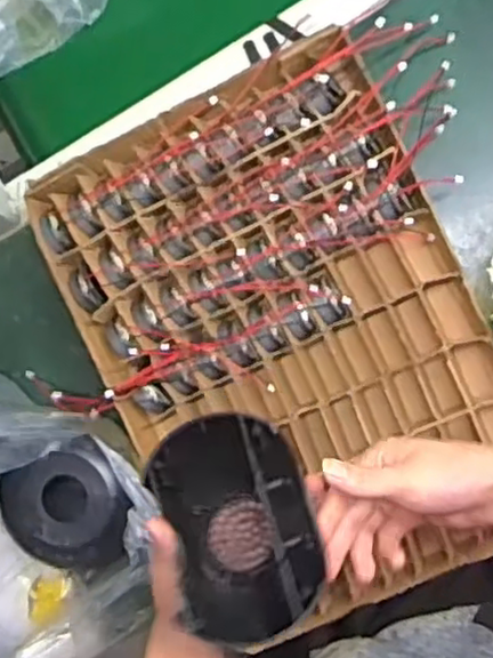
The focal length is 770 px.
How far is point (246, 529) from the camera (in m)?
0.43
